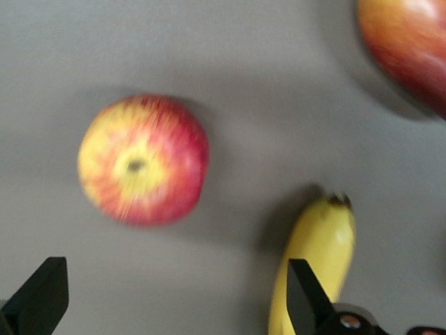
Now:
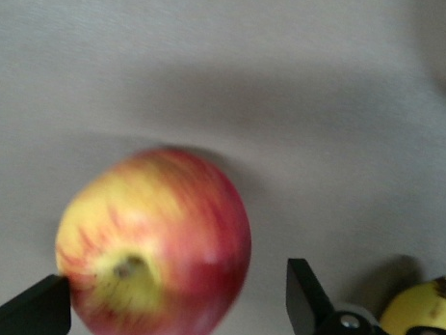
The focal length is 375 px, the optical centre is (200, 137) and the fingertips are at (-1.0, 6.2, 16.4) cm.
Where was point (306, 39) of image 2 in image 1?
[241, 22]
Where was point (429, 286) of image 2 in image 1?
[324, 200]
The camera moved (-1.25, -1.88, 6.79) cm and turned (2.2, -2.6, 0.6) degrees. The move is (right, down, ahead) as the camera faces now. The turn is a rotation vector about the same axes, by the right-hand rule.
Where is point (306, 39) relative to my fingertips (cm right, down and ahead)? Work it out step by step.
Match in image 1: (241, 22)
Lens distortion: small
With the camera's turn undone = (241, 22) rotated by (-2.2, 2.6, -0.6) degrees = (257, 36)
Parallax in x = 257 - 306 = -49 px
Pixels from centre = 257 - 200 = 57 px
Depth = (focal length × move right - pixels from centre × move ahead) / parallax = (375 × (-1.25) - 57 × 6.79) / (-49) = (-468.75 - 387.03) / (-49) = -855.78 / (-49) = 17.5 cm
Right of the camera = (x - centre x) × depth / focal length = (306 - 200) × 17.5 / 375 = 4.9 cm
Down from the camera = (y - centre y) × depth / focal length = (39 - 137) × 17.5 / 375 = -4.6 cm
From the fingertips = (right, down, depth) - fingertips = (4.9, -4.6, 17.5) - (-1.0, 6.2, 16.4) = (5.9, -10.8, 1.1) cm
Between the fingers? no
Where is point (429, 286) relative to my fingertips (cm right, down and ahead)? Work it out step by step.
Match in image 1: (324, 200)
Lens distortion: small
With the camera's turn undone = (324, 200) rotated by (-2.2, 2.6, -0.6) degrees = (345, 215)
Parallax in x = 345 - 429 = -84 px
Pixels from centre = 345 - 200 = 145 px
Depth = (focal length × move right - pixels from centre × move ahead) / parallax = (375 × (-1.25) - 145 × 6.79) / (-84) = (-468.75 - 984.55) / (-84) = -1453.3 / (-84) = 17.3 cm
Right of the camera ≈ 10.7 cm
Down from the camera ≈ 7.0 cm
From the fingertips = (right, down, depth) - fingertips = (10.7, 7.0, 17.3) - (-1.0, 6.2, 16.4) = (11.7, 0.8, 0.9) cm
Between the fingers? no
